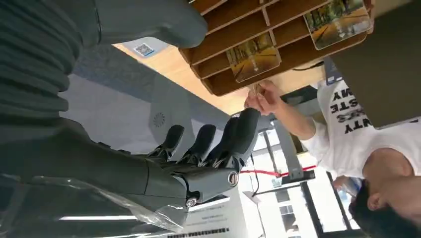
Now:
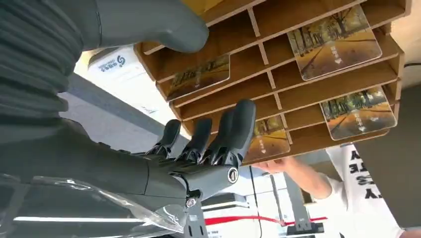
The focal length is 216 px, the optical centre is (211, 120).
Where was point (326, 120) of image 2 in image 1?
[310, 32]
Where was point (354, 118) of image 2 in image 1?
[335, 27]
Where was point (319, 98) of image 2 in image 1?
[303, 10]
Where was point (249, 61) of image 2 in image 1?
out of view
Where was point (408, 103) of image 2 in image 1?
[388, 26]
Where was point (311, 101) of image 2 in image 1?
[295, 14]
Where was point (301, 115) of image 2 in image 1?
[288, 32]
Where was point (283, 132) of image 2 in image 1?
[272, 49]
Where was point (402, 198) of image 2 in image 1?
[378, 106]
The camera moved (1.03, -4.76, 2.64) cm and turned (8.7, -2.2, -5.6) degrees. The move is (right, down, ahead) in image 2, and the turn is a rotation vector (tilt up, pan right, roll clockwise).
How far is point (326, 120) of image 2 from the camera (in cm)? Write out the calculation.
Match in image 1: (310, 32)
Lens distortion: small
With the camera's turn undone = (310, 32) rotated by (-8.7, 2.2, 5.6) degrees = (322, 77)
Parallax in y = 77 - 120 = -43 px
Pixels from centre = 77 - 120 = -43 px
Depth = (focal length · move down - pixels from centre · move ahead) / parallax = (216 · (-4.76) - (-43) · 2.64) / (-43) = (-1028.16 - (-113.52)) / (-43) = -914.64 / (-43) = 21.3 cm
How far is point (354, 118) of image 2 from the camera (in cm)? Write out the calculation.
Match in image 1: (335, 27)
Lens distortion: small
With the camera's turn undone = (335, 27) rotated by (-8.7, 2.2, 5.6) degrees = (347, 74)
Parallax in y = 74 - 118 = -44 px
Pixels from centre = 74 - 120 = -46 px
Depth = (focal length · move down - pixels from centre · move ahead) / parallax = (216 · (-4.76) - (-46) · 2.64) / (-44) = (-1028.16 - (-121.44)) / (-44) = -906.72 / (-44) = 20.6 cm
